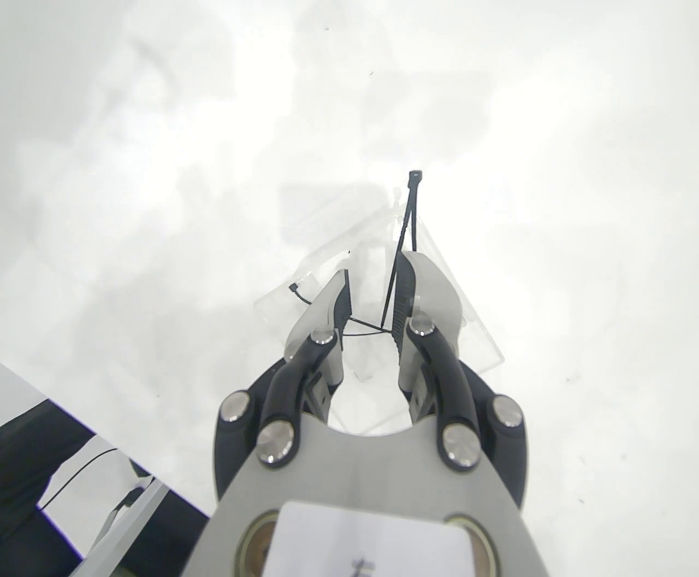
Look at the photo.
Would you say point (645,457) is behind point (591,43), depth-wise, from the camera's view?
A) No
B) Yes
B) Yes
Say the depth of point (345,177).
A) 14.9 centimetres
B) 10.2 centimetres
A) 14.9 centimetres
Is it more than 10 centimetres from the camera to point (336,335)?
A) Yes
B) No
B) No
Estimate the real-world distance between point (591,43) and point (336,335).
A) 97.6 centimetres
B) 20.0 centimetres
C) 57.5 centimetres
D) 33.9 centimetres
B) 20.0 centimetres
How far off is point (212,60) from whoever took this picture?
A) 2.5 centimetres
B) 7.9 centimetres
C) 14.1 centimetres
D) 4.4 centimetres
C) 14.1 centimetres
